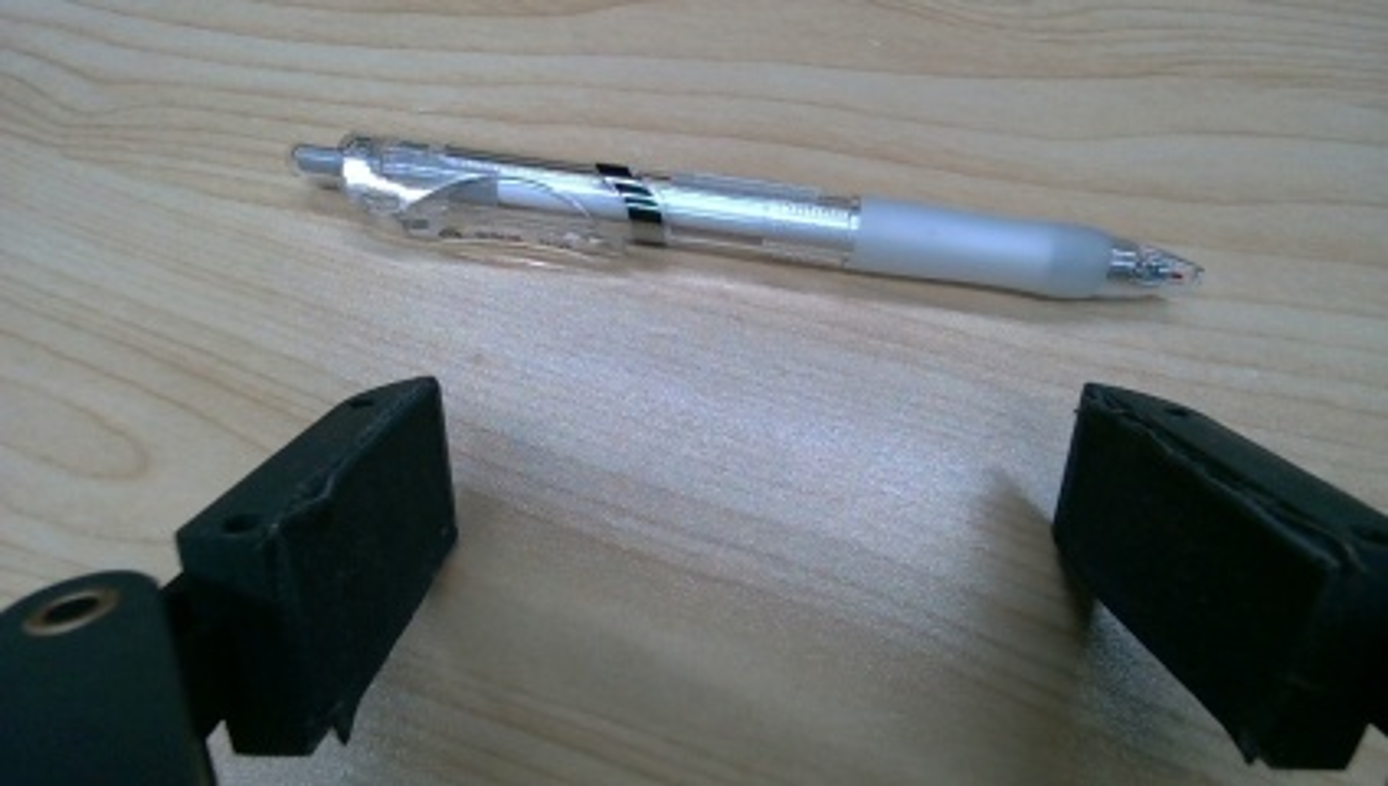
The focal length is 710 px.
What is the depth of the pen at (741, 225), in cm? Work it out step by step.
Real span ≈ 14.3 cm
Edges: (313, 177), (1197, 278)
Span in pixels = √((1197 - 313)² + (278 - 177)²) = 890 px
Distance = focal length · real span / span in pixels = 710 · 14.3 / 890 = 11.4 cm
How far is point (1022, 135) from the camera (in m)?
0.132
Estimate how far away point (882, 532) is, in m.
0.098
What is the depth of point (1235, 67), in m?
0.140
